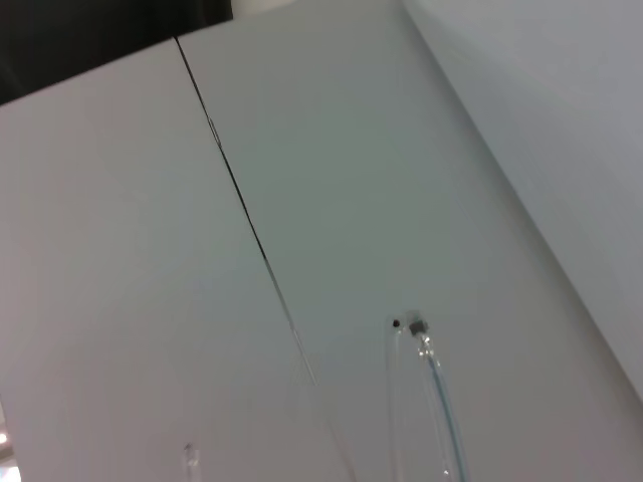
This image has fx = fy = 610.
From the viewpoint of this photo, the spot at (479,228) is 767 millimetres away.
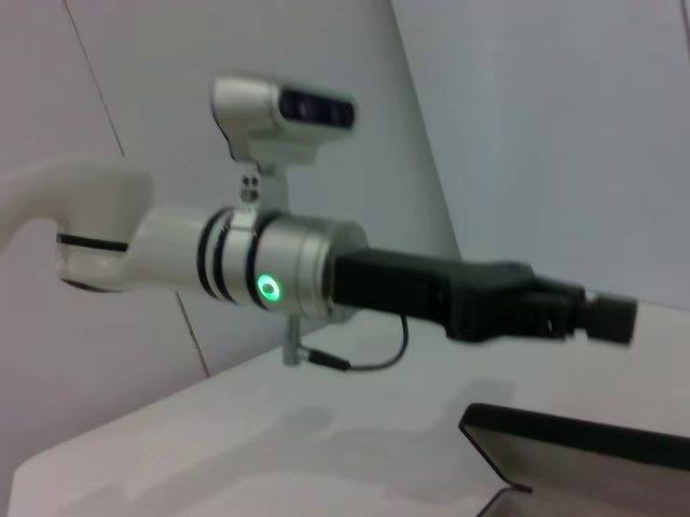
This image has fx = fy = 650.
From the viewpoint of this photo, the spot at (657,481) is 302 millimetres away.
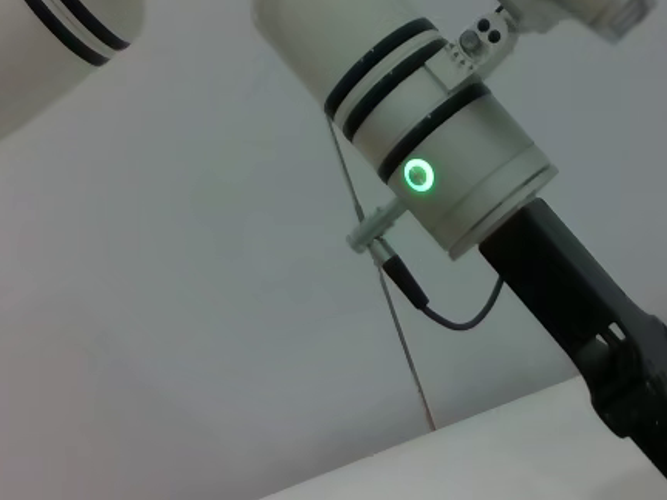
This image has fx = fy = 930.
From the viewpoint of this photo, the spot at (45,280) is 796 millimetres away.
